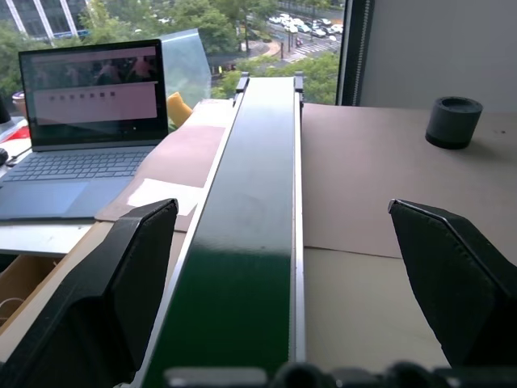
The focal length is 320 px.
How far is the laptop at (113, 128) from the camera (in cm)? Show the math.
Real size ≈ 30.3 cm
Edges: (30, 131), (167, 127)
Apparent size = √((167 − 30)² + (131 − 127)²) = 137 px
Distance = focal length × real size / apparent size = 320 × 30.3 / 137 = 70.8 cm
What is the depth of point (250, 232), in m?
0.232
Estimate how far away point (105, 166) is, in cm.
60.8
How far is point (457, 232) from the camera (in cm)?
7.3
